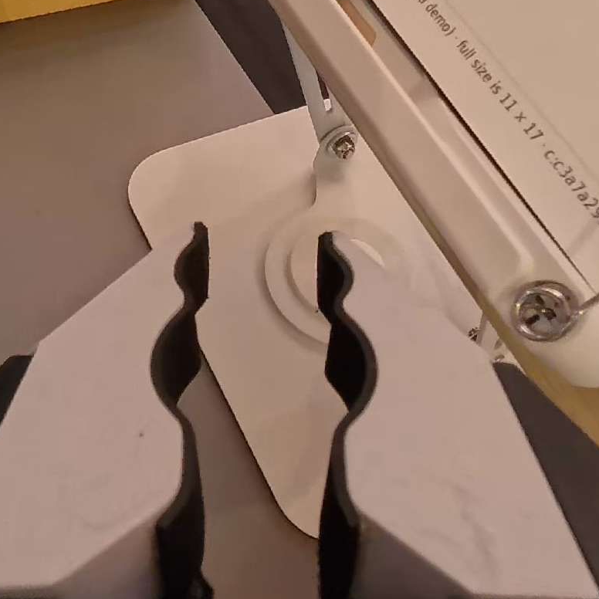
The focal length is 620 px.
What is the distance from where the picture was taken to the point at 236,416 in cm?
27.9

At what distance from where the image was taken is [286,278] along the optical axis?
12.32 inches

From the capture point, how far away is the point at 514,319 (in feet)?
0.394

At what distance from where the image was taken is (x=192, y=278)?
0.395ft

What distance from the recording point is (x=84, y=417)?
8.2 centimetres

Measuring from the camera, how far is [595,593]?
0.065 metres

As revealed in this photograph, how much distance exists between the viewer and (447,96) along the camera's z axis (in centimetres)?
14.6

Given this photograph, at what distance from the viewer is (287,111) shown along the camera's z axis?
1.240 ft
